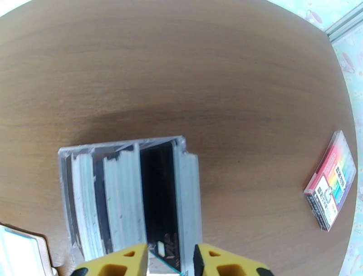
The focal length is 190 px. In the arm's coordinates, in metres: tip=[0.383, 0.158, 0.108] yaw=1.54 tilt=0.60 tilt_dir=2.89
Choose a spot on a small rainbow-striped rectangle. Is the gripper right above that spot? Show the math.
Small rainbow-striped rectangle: at (331, 184)
Where the gripper would land: (178, 234)
Error right in the picture: about 0.240 m
Error up in the picture: about 0.008 m
Picture right, in the arm's axes = (cos(yaw), sin(yaw)) = (cos(1.54), sin(1.54)) = (0.031, 1.000)
Picture up, in the arm's axes = (-sin(yaw), cos(yaw)) = (-1.000, 0.031)
Move = error right * picture right + error up * picture up = 0.240 * (0.031, 1.000) + 0.008 * (-1.000, 0.031) = (-0.001, 0.240) m
New position = tip + move = (0.383, 0.158) + (-0.001, 0.240) = (0.382, 0.398) m
Distance to move = sqrt((-0.001)^2 + 0.240^2) = 0.240 m
Lined up (within 0.02 m)? 0.240 >= 0.02, so no
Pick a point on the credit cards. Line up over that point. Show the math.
Credit cards: at (131, 199)
Where the gripper would land: (178, 234)
Error right in the picture: about -0.029 m
Error up in the picture: about 0.020 m
Picture right, in the arm's axes = (cos(yaw), sin(yaw)) = (cos(1.54), sin(1.54)) = (0.031, 1.000)
Picture up, in the arm's axes = (-sin(yaw), cos(yaw)) = (-1.000, 0.031)
Move = error right * picture right + error up * picture up = -0.029 * (0.031, 1.000) + 0.020 * (-1.000, 0.031) = (-0.021, -0.028) m
New position = tip + move = (0.383, 0.158) + (-0.021, -0.028) = (0.362, 0.130) m
Distance to move = sqrt((-0.021)^2 + (-0.028)^2) = 0.035 m
Lined up before the move (within 0.02 m)? 0.035 >= 0.02, so no
